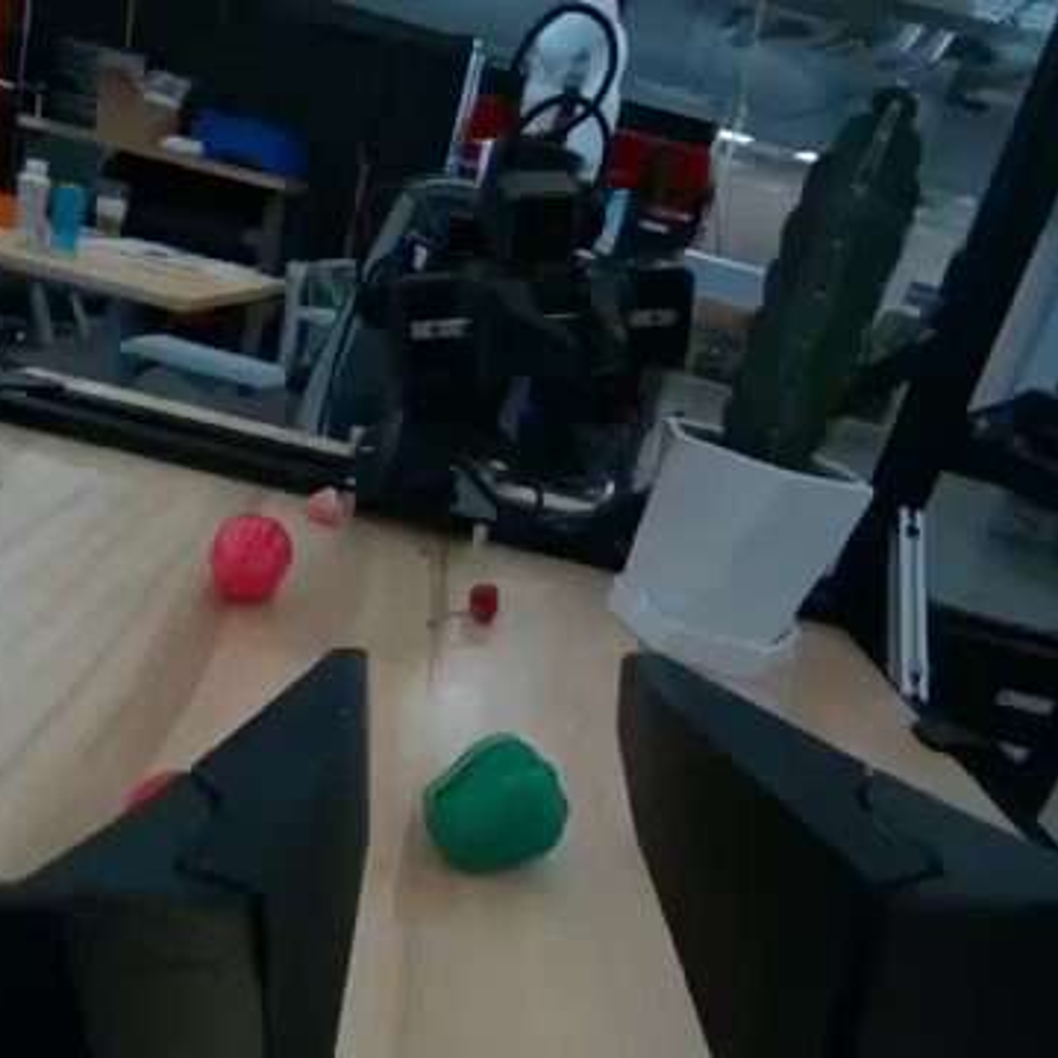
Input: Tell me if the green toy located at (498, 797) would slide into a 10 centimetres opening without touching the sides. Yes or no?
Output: Yes
